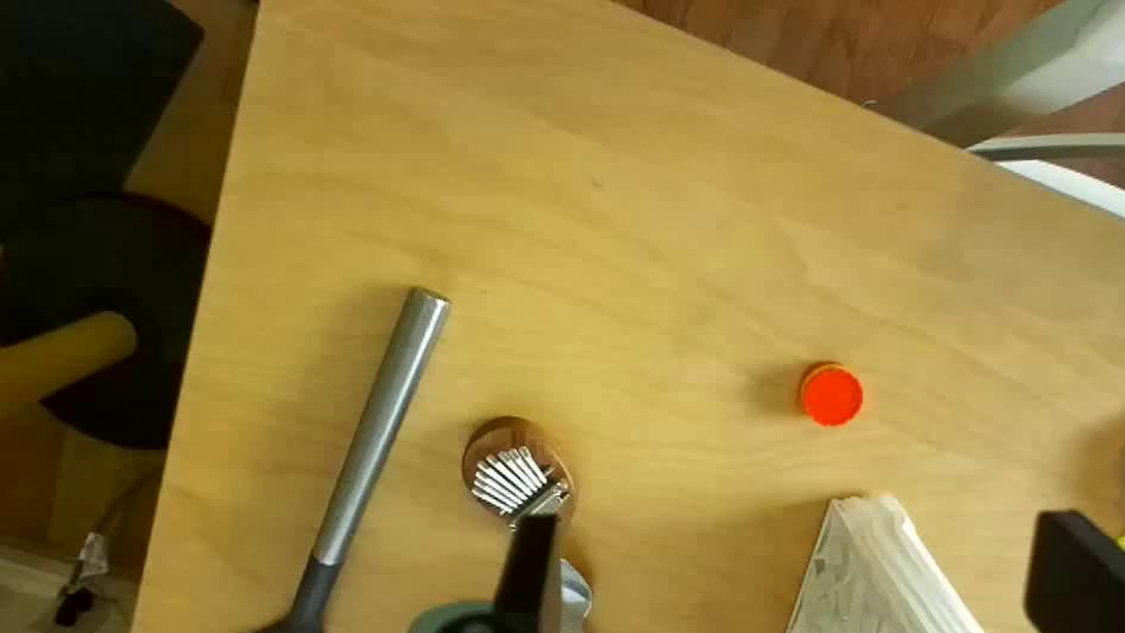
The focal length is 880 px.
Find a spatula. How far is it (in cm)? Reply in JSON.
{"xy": [313, 592], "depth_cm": 49.5}
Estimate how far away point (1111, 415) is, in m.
0.49
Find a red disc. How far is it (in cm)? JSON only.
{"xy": [832, 395], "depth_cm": 47.6}
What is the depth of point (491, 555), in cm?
52.1
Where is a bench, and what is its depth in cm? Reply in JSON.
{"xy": [642, 241], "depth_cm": 45.8}
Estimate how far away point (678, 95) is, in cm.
43.3
